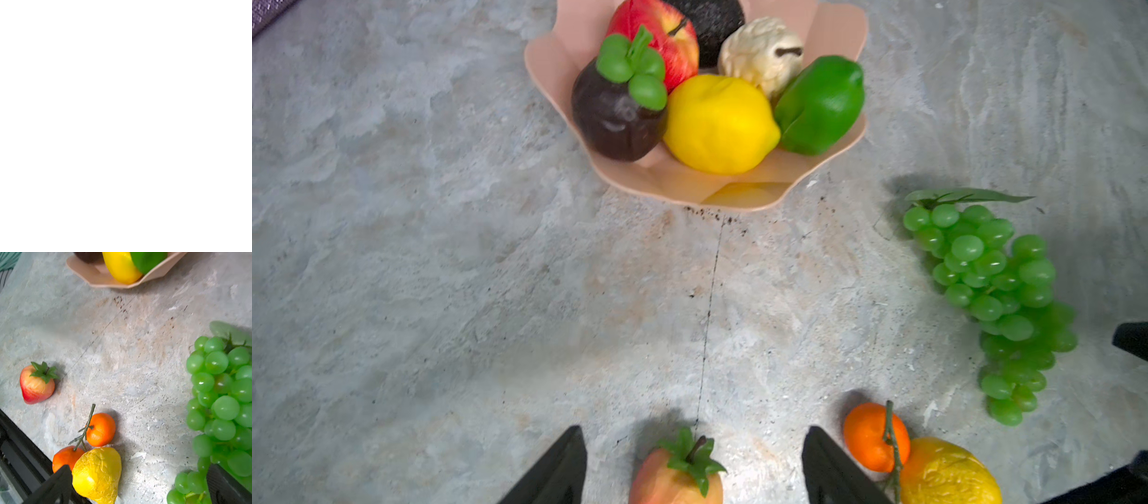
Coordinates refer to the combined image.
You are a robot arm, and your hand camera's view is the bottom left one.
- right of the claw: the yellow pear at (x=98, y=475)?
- No.
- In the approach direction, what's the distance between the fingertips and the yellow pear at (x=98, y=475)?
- Around 0.040 meters forward.
